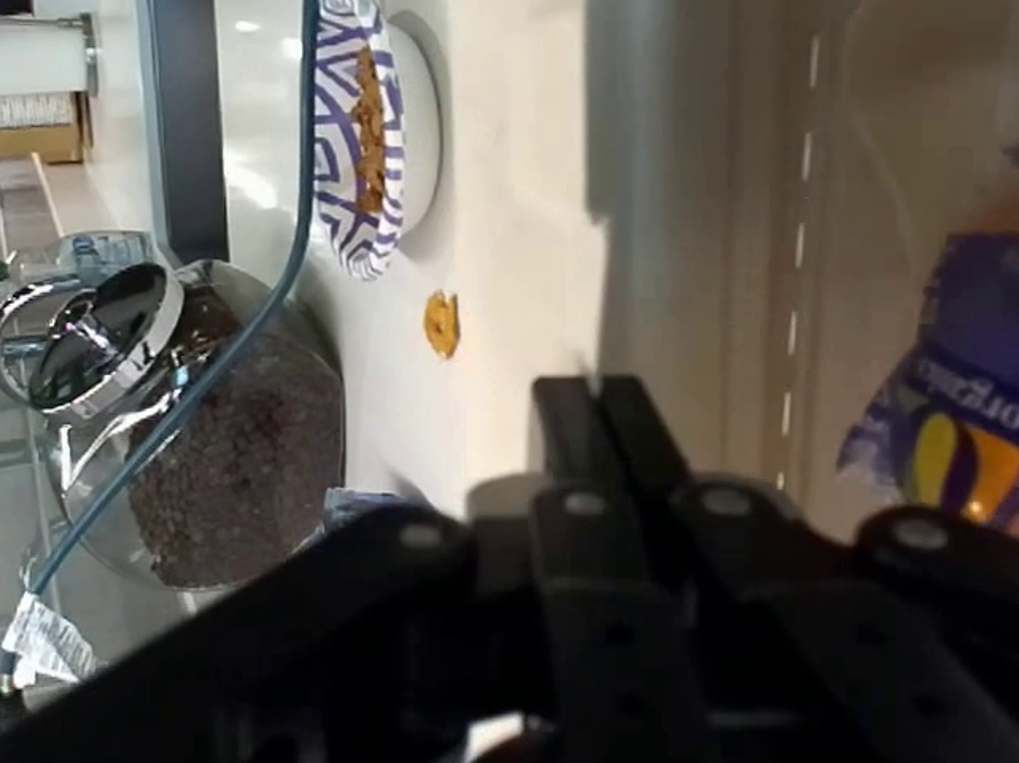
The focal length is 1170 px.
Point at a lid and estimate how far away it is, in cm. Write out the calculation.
Pixel: (112, 326)
Endpoints: (49, 413), (160, 268)
Size in the image = sqrt((160 - 49)^2 + (413 - 268)^2) = 183 px
Physical size ≈ 12.3 cm
Depth = focal length * physical size / size in the image = 1170 * 12.3 / 183 = 78.6 cm
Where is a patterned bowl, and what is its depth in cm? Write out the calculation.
Pixel: (366, 247)
Endpoints: (374, 1), (379, 275)
Size in the image = sqrt((379 - 374)^2 + (275 - 1)^2) = 274 px
Physical size ≈ 13.0 cm
Depth = focal length * physical size / size in the image = 1170 * 13.0 / 274 = 55.5 cm
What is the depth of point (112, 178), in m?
2.256
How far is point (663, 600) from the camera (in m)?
0.101
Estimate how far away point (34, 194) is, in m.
2.594
